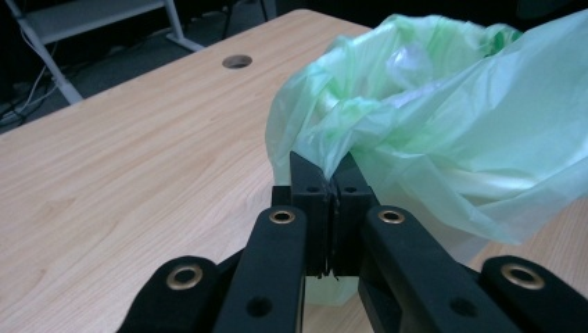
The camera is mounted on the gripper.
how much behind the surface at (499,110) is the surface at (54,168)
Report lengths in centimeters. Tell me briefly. 23.9 centimetres.
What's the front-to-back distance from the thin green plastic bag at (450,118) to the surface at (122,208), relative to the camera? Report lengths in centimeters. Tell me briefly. 19.6 centimetres, approximately.
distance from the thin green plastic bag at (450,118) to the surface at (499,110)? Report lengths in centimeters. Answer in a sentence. I'd say 1.6 centimetres.
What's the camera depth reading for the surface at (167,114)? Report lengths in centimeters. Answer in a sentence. The surface at (167,114) sits about 40.2 centimetres away.
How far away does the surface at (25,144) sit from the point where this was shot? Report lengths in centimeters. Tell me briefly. 36.7 centimetres from the camera.
